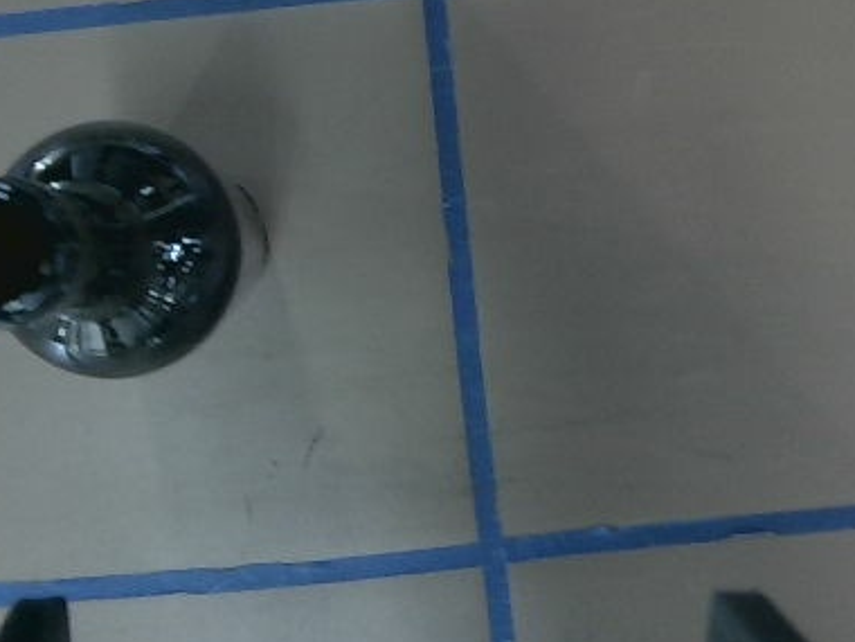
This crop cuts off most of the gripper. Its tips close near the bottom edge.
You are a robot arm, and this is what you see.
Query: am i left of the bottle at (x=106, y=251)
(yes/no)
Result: no
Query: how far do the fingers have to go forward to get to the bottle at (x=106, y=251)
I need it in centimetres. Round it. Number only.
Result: 7
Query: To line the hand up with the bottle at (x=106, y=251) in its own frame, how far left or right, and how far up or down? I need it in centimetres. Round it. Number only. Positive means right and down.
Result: (-5, -5)
